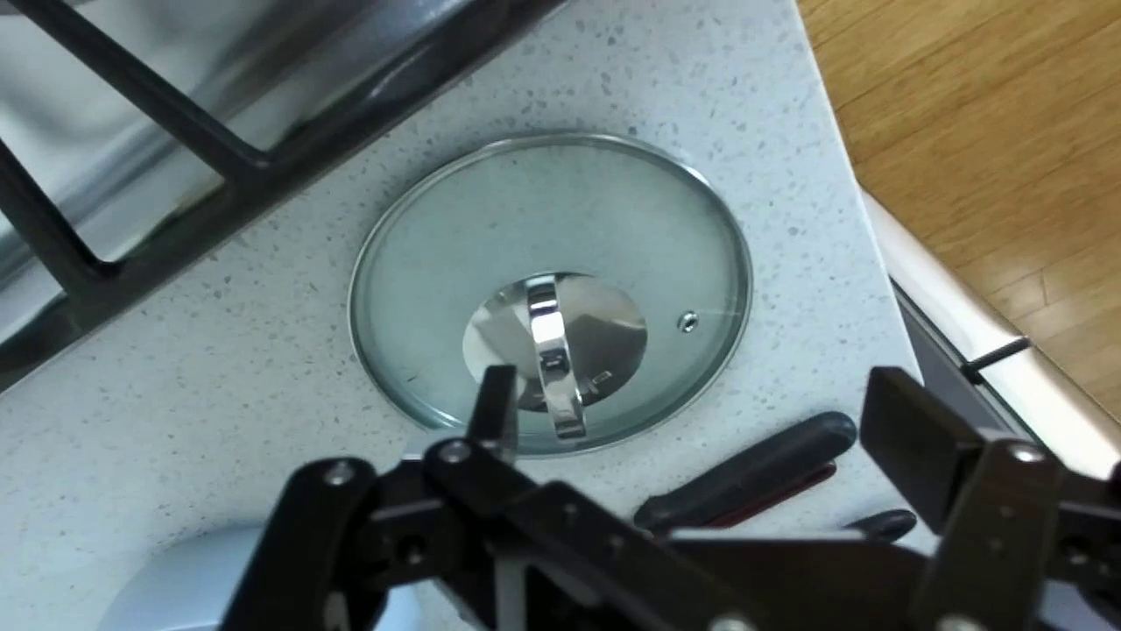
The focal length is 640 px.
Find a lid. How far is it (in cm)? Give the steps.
Position in the image: (554, 264)
Edge pixels: (350, 294), (750, 294)
Apparent size = 750 - 350 = 400 px
Actual size ~ 17.4 cm
Depth = focal length * actual size / apparent size = 640 * 17.4 / 400 = 27.8 cm
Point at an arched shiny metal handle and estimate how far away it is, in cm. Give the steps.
Position in the image: (546, 322)
Edge pixels: (536, 277), (571, 439)
Apparent size = sqrt((571 - 536)**2 + (439 - 277)**2) = 166 px
Actual size ~ 7.2 cm
Depth = focal length * actual size / apparent size = 640 * 7.2 / 166 = 27.8 cm
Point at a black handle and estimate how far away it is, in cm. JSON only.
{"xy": [780, 461], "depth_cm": 34.9}
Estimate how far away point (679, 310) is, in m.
0.294
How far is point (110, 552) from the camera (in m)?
0.349
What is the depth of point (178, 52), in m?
0.208
